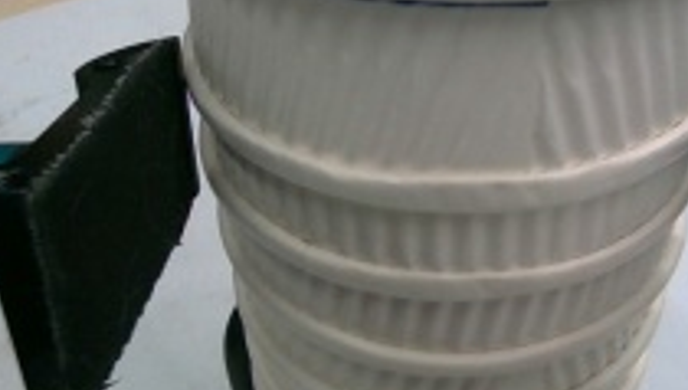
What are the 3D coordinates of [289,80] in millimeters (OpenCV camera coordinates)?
(-5, -11, 68)

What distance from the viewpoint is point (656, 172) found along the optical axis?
0.237ft

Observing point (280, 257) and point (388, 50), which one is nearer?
point (388, 50)

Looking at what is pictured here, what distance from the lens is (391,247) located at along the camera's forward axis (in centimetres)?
7.4

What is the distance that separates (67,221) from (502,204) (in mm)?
43

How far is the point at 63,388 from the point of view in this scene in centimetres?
7.7

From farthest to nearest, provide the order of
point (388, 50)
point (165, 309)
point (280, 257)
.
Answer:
point (165, 309)
point (280, 257)
point (388, 50)

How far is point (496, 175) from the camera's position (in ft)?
0.218

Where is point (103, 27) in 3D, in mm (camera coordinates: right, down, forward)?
(-180, -126, 542)

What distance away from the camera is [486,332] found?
0.080 metres

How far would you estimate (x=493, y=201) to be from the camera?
0.220 ft

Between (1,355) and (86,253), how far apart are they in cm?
27.8

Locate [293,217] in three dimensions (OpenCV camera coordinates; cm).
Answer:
(-0.5, 0.2, 7.8)

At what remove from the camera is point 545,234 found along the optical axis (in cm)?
7.2

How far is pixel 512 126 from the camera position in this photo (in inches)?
2.52

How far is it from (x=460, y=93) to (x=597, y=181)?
1.7 cm

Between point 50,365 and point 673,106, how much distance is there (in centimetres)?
6.8

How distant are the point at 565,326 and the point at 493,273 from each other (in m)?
0.015

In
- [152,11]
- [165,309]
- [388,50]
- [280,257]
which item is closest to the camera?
[388,50]

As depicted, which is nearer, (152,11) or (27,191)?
(27,191)

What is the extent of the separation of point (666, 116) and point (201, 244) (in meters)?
0.314

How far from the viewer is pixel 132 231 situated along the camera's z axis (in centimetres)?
8.8

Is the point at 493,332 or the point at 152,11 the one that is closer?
the point at 493,332
